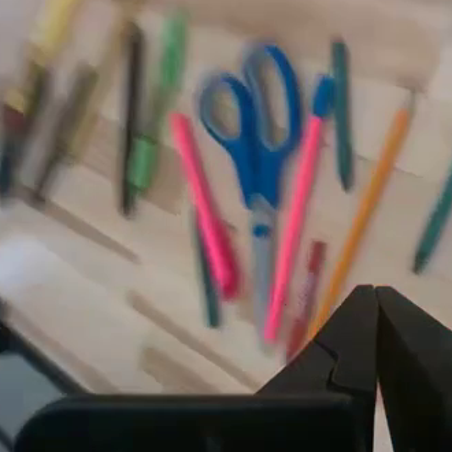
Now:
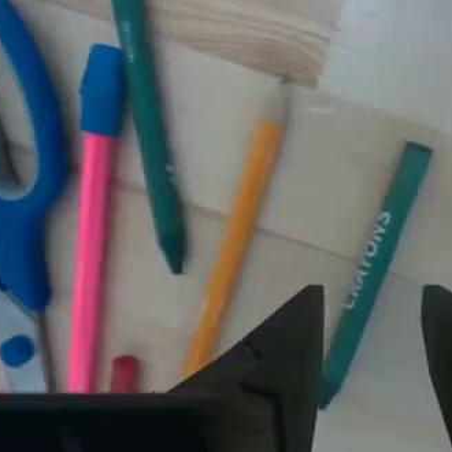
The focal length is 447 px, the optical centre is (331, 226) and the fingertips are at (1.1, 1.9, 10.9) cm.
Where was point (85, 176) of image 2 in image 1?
[309, 140]
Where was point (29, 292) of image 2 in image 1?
[272, 198]
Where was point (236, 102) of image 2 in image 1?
[386, 102]
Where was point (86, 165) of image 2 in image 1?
[309, 133]
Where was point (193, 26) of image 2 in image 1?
[368, 67]
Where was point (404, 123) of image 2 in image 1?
out of view
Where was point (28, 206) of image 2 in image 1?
[278, 153]
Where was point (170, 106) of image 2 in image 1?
[352, 105]
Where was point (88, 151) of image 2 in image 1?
[311, 126]
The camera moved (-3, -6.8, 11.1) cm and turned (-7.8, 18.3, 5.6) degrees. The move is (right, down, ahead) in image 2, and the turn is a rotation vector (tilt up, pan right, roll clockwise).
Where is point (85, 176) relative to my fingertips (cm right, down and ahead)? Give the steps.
Same point in image 1: (309, 140)
Lens distortion: small
Corrected for the turn = (309, 140) rotated by (7.8, -18.3, -5.6) degrees = (142, 76)
Disparity in y = 76 - 176 = -100 px
Pixels from centre = 76 - 226 = -150 px
Depth = (focal length × move down - pixels from centre × move ahead) / disparity = (447 × (-6.8) - (-150) × 11.1) / (-100) = (-3039.6 - (-1665)) / (-100) = -1374.6 / (-100) = 13.7 cm
Right of the camera = (x - centre x) × depth / focal length = (85 - 331) × 13.7 / 447 = -7.5 cm
Down from the camera = (y - centre y) × depth / focal length = (176 - 226) × 13.7 / 447 = -1.5 cm
From the fingertips = (right, down, depth) - fingertips = (-7.5, -1.5, 13.7) - (1.1, 1.9, 10.9) = (-8.6, -3.4, 2.8) cm
Between the fingers? no
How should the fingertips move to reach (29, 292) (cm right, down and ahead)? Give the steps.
Same point in image 1: (272, 198)
Lens distortion: small
Corrected for the turn = (272, 198) rotated by (7.8, -18.3, -5.6) degrees = (106, 144)
Disparity in y = 144 - 292 = -148 px
Pixels from centre = 144 - 226 = -82 px
Depth = (focal length × move down - pixels from centre × move ahead) / disparity = (447 × (-6.8) - (-82) × 11.1) / (-148) = (-3039.6 - (-910.2)) / (-148) = -2129.4 / (-148) = 14.4 cm
Right of the camera ≈ -9.9 cm
Down from the camera ≈ 2.2 cm
From the fingertips = (right, down, depth) - fingertips = (-9.9, 2.2, 14.4) - (1.1, 1.9, 10.9) = (-11.0, 0.3, 3.5) cm
Between the fingers? no
